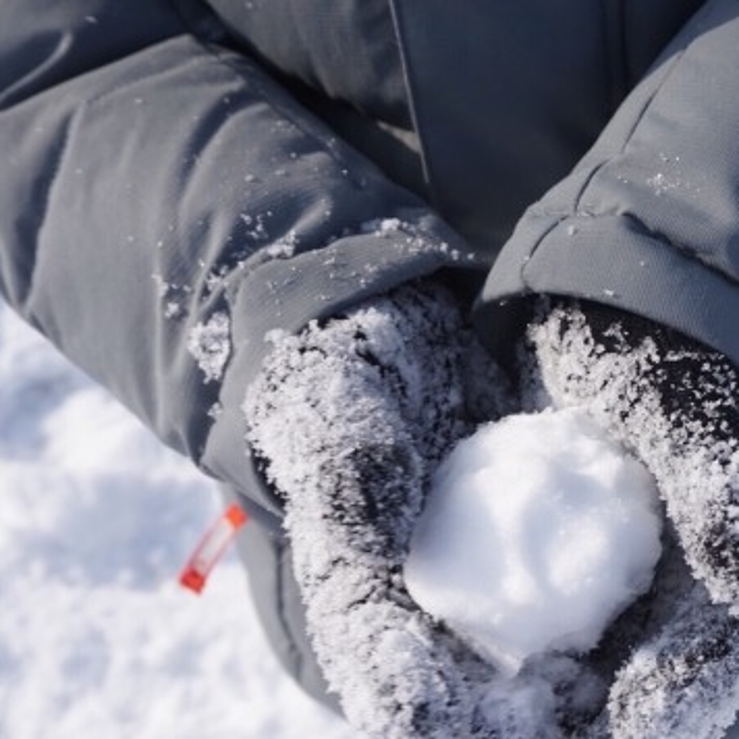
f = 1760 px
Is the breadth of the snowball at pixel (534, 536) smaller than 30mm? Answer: no
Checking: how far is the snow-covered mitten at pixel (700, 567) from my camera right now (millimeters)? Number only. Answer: 539
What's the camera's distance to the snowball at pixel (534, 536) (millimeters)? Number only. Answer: 556
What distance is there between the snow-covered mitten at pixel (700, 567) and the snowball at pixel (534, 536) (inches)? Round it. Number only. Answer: 2
